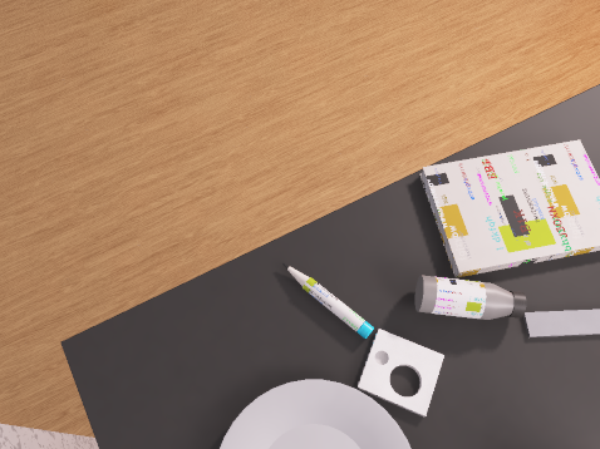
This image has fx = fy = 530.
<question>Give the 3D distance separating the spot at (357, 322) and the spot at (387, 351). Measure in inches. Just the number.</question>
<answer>2</answer>
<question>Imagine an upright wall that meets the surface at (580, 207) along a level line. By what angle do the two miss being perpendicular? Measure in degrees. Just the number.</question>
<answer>0</answer>
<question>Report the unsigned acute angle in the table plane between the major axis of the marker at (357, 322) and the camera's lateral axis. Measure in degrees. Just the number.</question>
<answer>40</answer>
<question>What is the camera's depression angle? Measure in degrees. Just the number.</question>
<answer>65</answer>
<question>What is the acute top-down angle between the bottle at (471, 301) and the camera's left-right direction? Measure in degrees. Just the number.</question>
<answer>6</answer>
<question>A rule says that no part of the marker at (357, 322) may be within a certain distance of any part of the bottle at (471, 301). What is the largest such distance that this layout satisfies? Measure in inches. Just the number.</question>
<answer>2</answer>
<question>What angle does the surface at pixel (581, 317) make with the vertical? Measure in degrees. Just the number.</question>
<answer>90</answer>
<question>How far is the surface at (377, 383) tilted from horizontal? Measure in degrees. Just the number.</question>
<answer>0</answer>
